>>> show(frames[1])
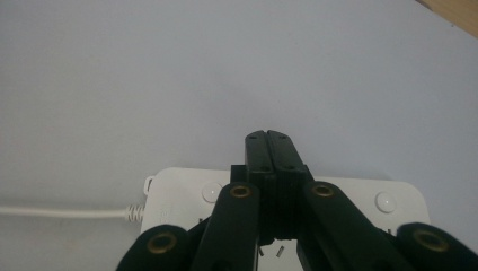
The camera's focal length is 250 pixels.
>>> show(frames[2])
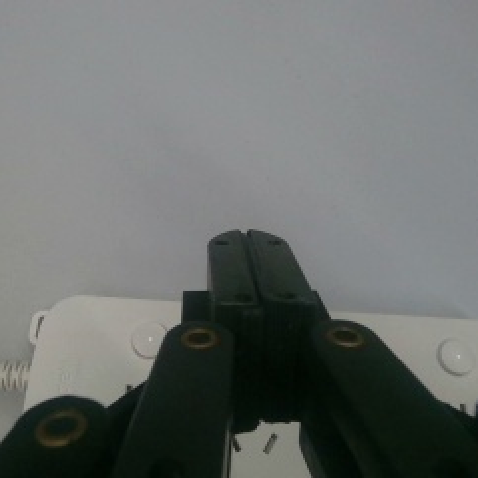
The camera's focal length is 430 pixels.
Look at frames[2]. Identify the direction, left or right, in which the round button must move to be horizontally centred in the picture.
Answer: Left
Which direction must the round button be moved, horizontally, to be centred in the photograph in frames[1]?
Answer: Left
